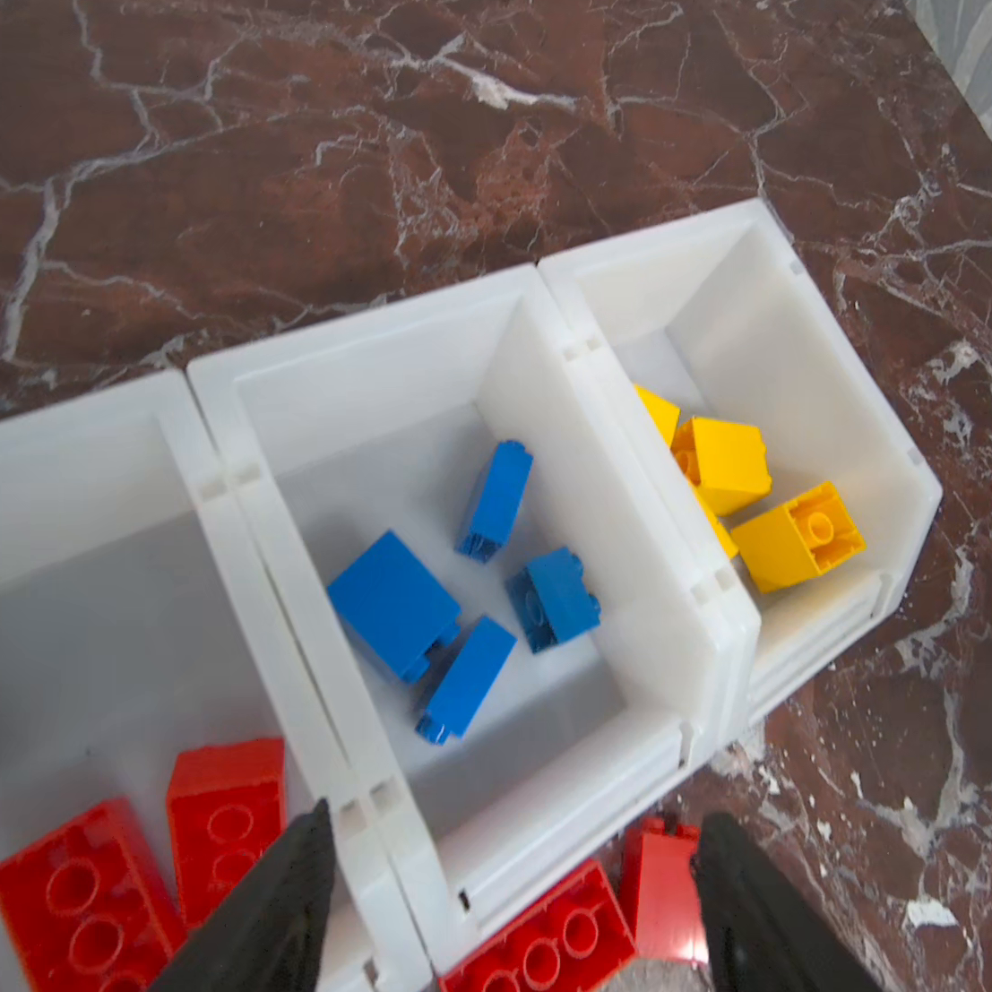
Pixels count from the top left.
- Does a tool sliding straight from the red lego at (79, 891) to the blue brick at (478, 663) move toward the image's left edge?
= no
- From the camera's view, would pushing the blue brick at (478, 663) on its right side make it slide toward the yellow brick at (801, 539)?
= no
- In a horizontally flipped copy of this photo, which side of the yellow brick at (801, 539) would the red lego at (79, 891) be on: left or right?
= right
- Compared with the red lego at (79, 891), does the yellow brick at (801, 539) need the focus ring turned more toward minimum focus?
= no
